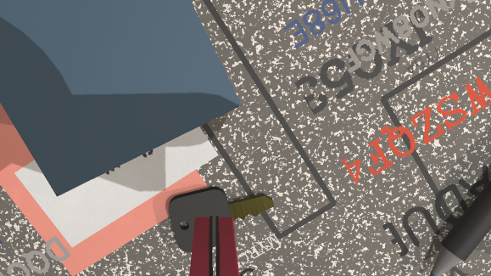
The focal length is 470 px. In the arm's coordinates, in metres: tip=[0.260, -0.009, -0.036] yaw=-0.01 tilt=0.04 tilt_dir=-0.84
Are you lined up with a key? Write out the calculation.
Key: at (208, 206)
Where the gripper would land: (209, 184)
Gap right in the image ~ -0.001 m
Gap up in the image ~ -0.009 m
Image right, in the arm's axes = (cos(yaw), sin(yaw)) = (cos(-0.01), sin(-0.01)) = (1.000, -0.010)
Image up, in the arm's axes = (-sin(yaw), cos(yaw)) = (0.010, 1.000)
Move = gap right * image right + gap up * image up = -0.001 * (1.000, -0.010) + (-0.009) * (0.010, 1.000) = (-0.001, -0.009) m
Target = tip + move = (0.260, -0.009) + (-0.001, -0.009) = (0.259, -0.018) m
Length of the move = sqrt((-0.001)**2 + (-0.009)**2) = 0.009 m
Lined up (within 0.02 m)? 0.009 < 0.02, so yes
